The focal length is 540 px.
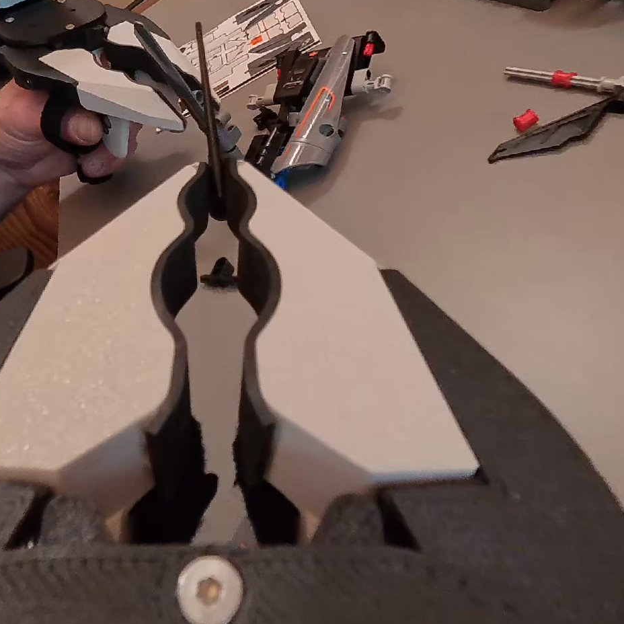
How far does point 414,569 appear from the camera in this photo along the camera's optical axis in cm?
5.9

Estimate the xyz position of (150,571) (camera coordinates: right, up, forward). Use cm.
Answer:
(-1.6, -2.3, 5.4)

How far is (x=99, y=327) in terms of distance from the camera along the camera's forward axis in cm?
7.9

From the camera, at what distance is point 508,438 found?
0.077 meters

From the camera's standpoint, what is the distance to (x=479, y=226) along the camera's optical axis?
23.8 centimetres

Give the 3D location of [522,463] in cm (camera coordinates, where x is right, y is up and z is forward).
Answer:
(2.4, -1.6, 7.4)

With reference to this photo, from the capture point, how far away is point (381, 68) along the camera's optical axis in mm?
337

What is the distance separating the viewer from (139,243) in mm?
95

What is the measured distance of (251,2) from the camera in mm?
506

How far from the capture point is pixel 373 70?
13.32 inches

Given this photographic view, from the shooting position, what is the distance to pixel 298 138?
28.8cm
